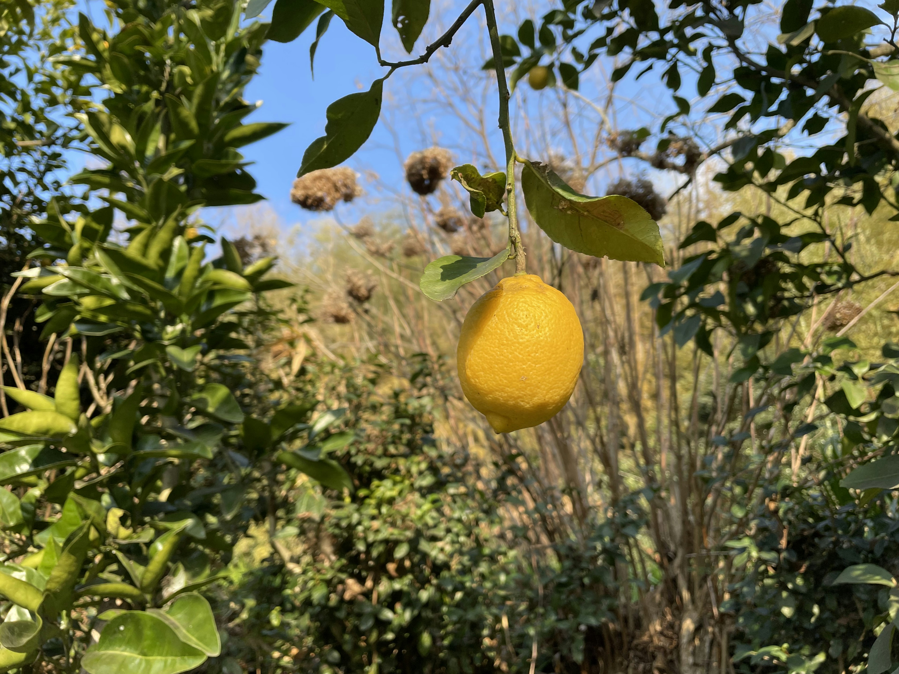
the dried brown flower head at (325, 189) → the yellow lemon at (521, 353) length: 132.2 cm.
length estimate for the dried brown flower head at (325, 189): 16.1 cm.
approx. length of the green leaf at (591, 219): 7.5 cm.
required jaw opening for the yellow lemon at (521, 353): 6.6 cm.
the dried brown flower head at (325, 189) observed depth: 156.4 cm.
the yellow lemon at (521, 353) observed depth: 33.9 cm.
